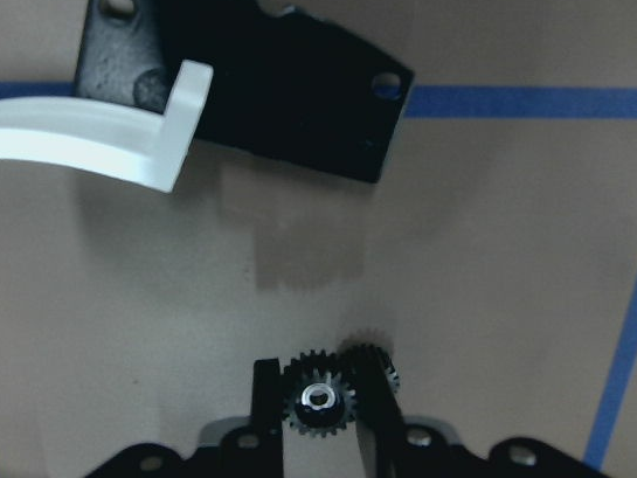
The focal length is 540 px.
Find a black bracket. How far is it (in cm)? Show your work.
Position in the image: (304, 92)
Opposite edges: (86, 20), (396, 121)
Size in pixels = sqrt((396 - 86)^2 + (121 - 20)^2) = 326 px
Real size ≈ 8.8 cm
Distance from the camera = focal length * real size / size in pixels = 540 * 8.8 / 326 = 14.6 cm
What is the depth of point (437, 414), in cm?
21.1
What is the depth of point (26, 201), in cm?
16.2
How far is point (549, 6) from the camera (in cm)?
15.9
